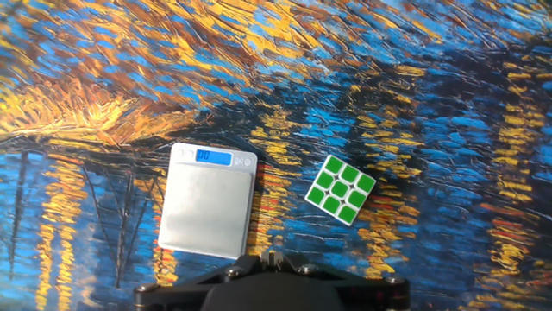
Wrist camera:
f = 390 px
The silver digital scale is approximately 10.3 cm in width.
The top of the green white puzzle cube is 5.3 cm above the table.
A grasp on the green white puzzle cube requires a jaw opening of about 5.4 cm.
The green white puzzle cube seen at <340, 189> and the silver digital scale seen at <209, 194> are 15.6 cm apart.
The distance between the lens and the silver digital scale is 45.9 cm.
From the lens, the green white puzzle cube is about 40.5 cm away.
